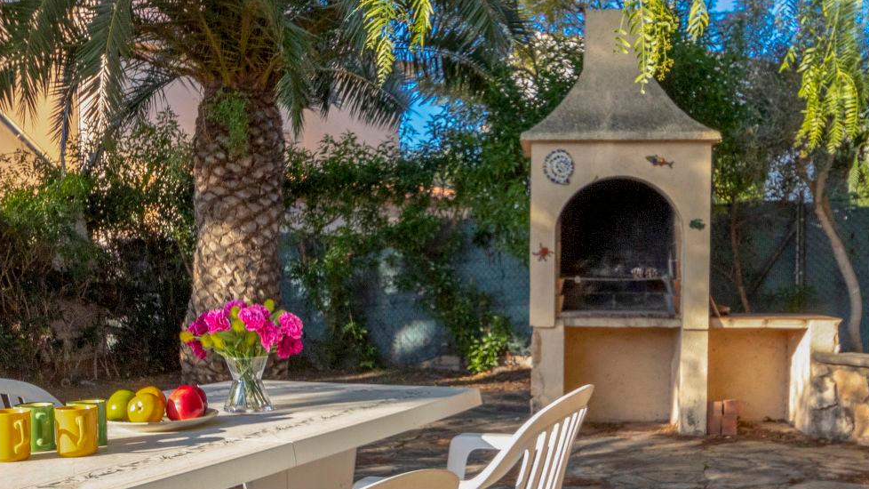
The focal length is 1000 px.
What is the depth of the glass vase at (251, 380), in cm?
338.5
